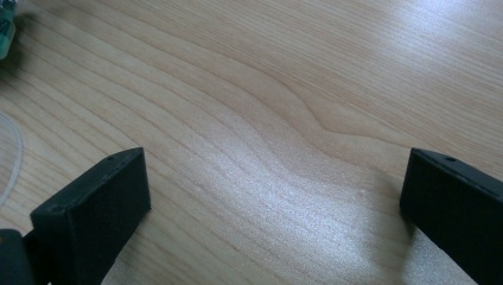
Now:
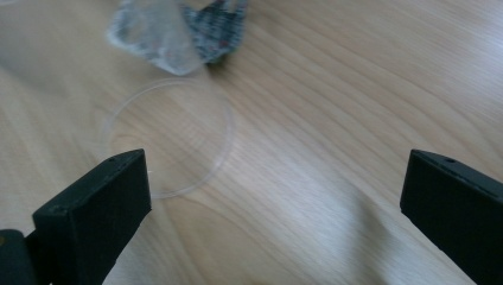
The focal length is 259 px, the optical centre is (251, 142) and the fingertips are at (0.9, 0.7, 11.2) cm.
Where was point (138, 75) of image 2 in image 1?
out of view
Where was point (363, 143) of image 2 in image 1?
[176, 139]
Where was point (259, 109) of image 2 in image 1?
[54, 121]
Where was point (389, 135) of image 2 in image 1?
[206, 125]
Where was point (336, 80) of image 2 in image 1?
[152, 70]
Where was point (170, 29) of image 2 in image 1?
out of view
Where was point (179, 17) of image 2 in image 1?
out of view
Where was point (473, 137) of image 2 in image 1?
[296, 109]
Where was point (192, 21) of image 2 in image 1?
out of view
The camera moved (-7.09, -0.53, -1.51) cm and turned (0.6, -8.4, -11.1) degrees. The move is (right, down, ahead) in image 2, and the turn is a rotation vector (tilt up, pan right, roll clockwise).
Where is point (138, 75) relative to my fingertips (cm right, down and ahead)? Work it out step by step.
Match in image 1: out of view, so can't triangulate
Depth ~ 15.7 cm
Right of the camera = (x - centre x) * depth / focal length = (138 - 251) * 15.7 / 259 = -6.8 cm
Down from the camera = (y - centre y) * depth / focal length = (75 - 142) * 15.7 / 259 = -4.1 cm
From the fingertips = (right, down, depth) - fingertips = (-6.8, -4.1, 15.7) - (0.9, 0.7, 11.2) = (-7.7, -4.8, 4.5) cm
Is that point where the fingertips would close? no
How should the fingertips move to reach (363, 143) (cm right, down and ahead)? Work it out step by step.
Match in image 1: (176, 139)
Lens distortion: small
Without the rotation = (176, 139) rotated by (-0.6, 8.4, 11.1) degrees = (217, 131)
Shift in x = 217 - 363 = -146 px
Pixels from centre = 217 - 251 = -34 px
Depth = (focal length * move right - pixels from centre * move ahead) / shift = (259 * (-7.09) - (-34) * (-1.51)) / (-146) = (-1836.31 - 51.34) / (-146) = -1887.65 / (-146) = 12.9 cm
Right of the camera = (x - centre x) * depth / focal length = (363 - 251) * 12.9 / 259 = 5.6 cm
Down from the camera = (y - centre y) * depth / focal length = (143 - 142) * 12.9 / 259 = 0.0 cm
From the fingertips = (right, down, depth) - fingertips = (5.6, 0.0, 12.9) - (0.9, 0.7, 11.2) = (4.7, -0.7, 1.7) cm
Is that point where the fingertips would close? no
